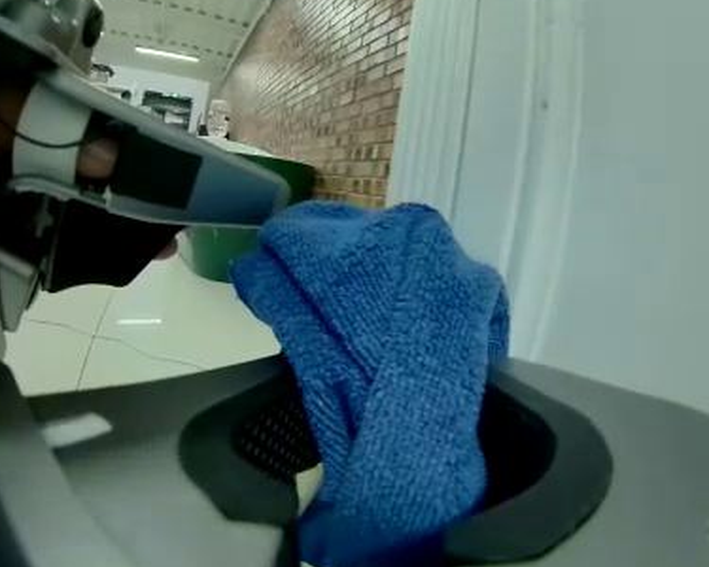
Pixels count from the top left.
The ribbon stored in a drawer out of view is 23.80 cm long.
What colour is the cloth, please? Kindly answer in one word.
Blue

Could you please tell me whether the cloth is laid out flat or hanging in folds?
Hanging in folds

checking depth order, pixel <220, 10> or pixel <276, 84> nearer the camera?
pixel <276, 84>

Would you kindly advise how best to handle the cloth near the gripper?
Pinch a raised fold of the fabric firmly and lift it slowly so that it doesn't snag.

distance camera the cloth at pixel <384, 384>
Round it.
7 centimeters

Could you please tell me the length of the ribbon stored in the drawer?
The ribbon in the drawer is 23.80 cm long.

